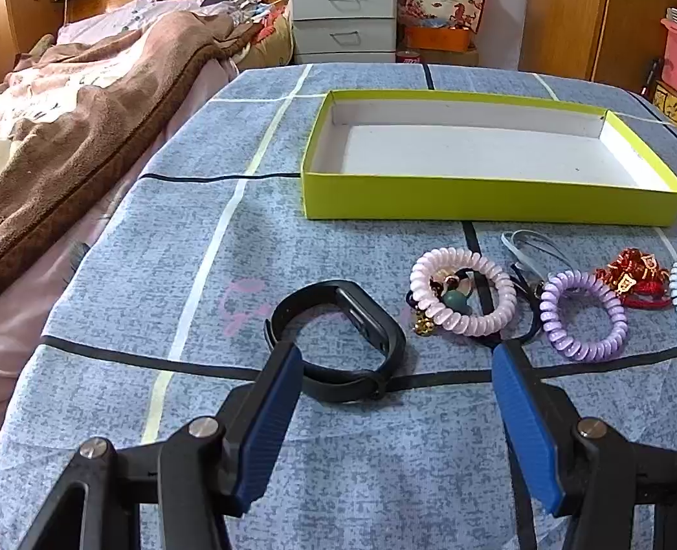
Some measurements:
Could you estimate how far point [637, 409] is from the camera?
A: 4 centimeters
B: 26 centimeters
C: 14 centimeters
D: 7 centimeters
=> C
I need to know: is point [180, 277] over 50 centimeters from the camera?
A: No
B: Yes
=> A
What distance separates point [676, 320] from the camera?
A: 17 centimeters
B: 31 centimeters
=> A
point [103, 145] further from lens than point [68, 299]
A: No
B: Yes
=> B
